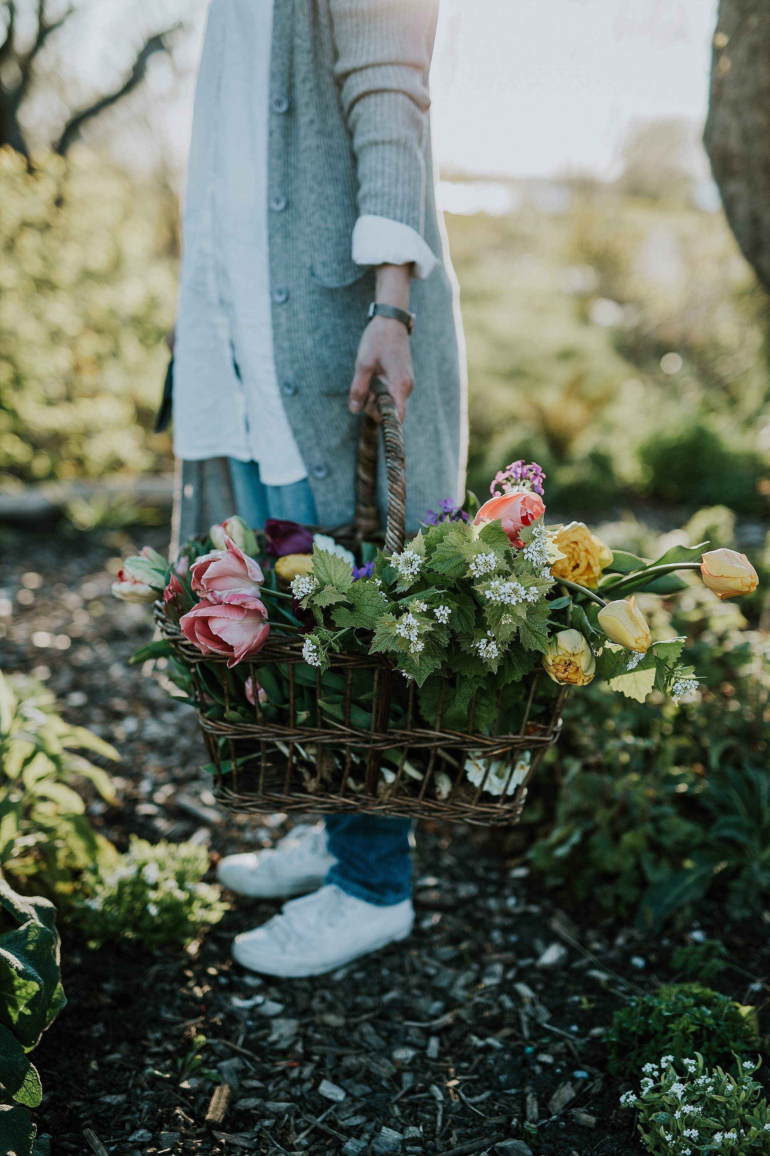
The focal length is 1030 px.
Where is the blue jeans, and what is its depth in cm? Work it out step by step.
Position in the image: (348, 836)
Endpoints: (254, 461), (385, 905)
Size in pixels = √((385 − 254)² + (905 − 461)²) = 463 px
Physical size ≈ 63.5 cm
Distance = focal length × physical size / size in pixels = 1030 × 63.5 / 463 = 141.3 cm
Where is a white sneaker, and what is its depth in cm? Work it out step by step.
Position in the image: (322, 934)
Endpoints: (232, 953), (412, 911)
Size in pixels = √((412 − 232)² + (953 − 911)²) = 185 px
Physical size ≈ 25.7 cm
Distance = focal length × physical size / size in pixels = 1030 × 25.7 / 185 = 143.1 cm
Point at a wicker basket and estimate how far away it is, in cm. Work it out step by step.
Position in the image: (357, 750)
Endpoints: (364, 424), (419, 816)
Size in pixels = √((419 − 364)² + (816 − 424)²) = 396 px
Physical size ≈ 44.7 cm
Distance = focal length × physical size / size in pixels = 1030 × 44.7 / 396 = 116.3 cm
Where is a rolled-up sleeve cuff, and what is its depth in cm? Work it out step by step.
Position in the image: (391, 245)
Endpoints: (354, 230), (439, 262)
Size in pixels = √((439 − 354)² + (262 − 230)²) = 91 px
Physical size ≈ 10.6 cm
Distance = focal length × physical size / size in pixels = 1030 × 10.6 / 91 = 120.0 cm
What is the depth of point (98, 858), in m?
1.482
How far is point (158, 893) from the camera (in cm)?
142.5
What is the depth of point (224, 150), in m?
1.270
